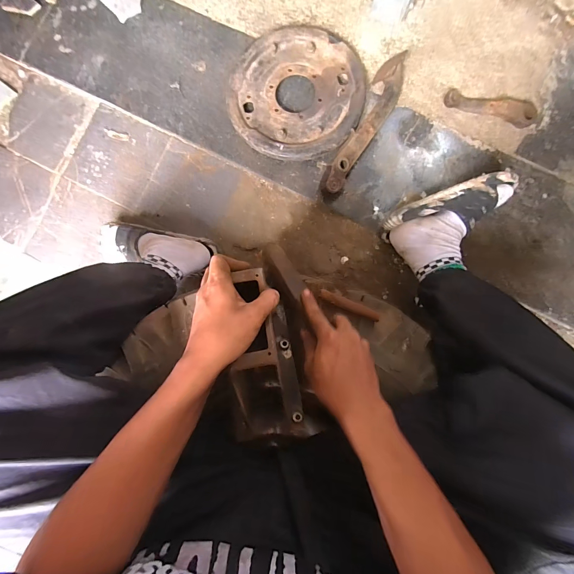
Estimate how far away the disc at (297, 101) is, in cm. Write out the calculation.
Opposite edges: (228, 93), (366, 92)
Real size ≈ 30.7 cm
Size in pixels = √((366 - 228)² + (93 - 92)²) = 138 px
Focal length ≈ 310 px
Distance from the camera = focal length × real size / size in pixels = 310 × 30.7 / 138 = 69.0 cm
